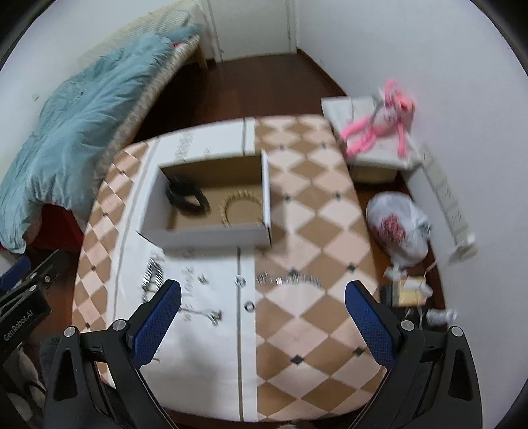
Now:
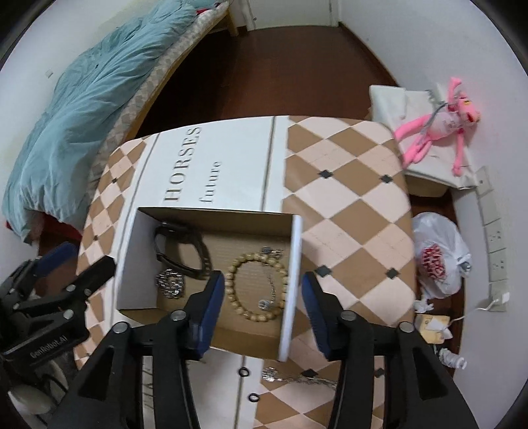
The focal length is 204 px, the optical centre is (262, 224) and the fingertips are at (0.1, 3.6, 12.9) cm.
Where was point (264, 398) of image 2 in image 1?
[260, 306]
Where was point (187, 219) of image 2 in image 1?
[191, 175]
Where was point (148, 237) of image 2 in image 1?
[162, 191]
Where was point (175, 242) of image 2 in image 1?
[180, 195]
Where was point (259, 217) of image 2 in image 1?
[241, 160]
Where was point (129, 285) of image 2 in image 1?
[149, 217]
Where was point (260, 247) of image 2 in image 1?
[243, 188]
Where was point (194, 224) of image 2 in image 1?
[195, 180]
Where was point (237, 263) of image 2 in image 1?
[227, 200]
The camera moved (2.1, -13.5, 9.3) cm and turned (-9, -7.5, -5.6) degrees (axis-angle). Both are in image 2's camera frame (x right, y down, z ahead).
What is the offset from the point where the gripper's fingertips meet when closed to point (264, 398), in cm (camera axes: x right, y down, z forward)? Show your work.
Same point in image 1: (260, 306)
Lens distortion: too large to triangulate
Depth by eye ≈ 17.2 cm
Right of the camera ≈ 0.3 cm
Down from the camera ≈ 20.2 cm
Offset = (right, down, depth) - fingertips = (0.3, 20.2, 17.2) - (0.1, 3.6, 12.9) = (0.2, 16.6, 4.3) cm
If I closed now, would that point be between the fingertips? no
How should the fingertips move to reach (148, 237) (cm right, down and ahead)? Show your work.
Same point in image 1: (162, 191)
Lens distortion: too large to triangulate
Depth by eye ≈ 21.4 cm
Right of the camera ≈ -13.5 cm
Down from the camera ≈ 1.5 cm
Offset = (right, down, depth) - fingertips = (-13.5, 1.5, 21.4) - (0.1, 3.6, 12.9) = (-13.6, -2.1, 8.5) cm
If I closed now, would that point be between the fingertips? no
